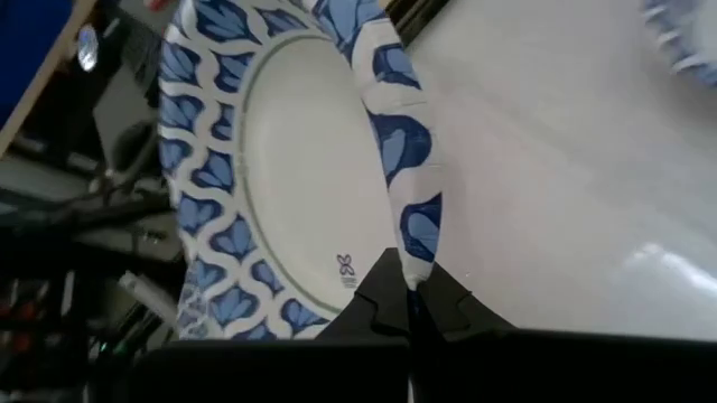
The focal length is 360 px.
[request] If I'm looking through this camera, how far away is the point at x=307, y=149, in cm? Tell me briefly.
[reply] Estimated at 17.7 cm.
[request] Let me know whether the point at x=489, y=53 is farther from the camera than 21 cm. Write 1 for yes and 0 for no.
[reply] 1
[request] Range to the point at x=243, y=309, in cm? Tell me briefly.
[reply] 17.2 cm or so.
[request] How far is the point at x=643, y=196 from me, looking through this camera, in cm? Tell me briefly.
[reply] Estimated at 27.9 cm.
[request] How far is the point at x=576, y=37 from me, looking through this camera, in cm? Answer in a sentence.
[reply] It's 36.1 cm away.
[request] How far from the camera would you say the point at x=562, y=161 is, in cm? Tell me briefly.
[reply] Roughly 32.6 cm from the viewpoint.
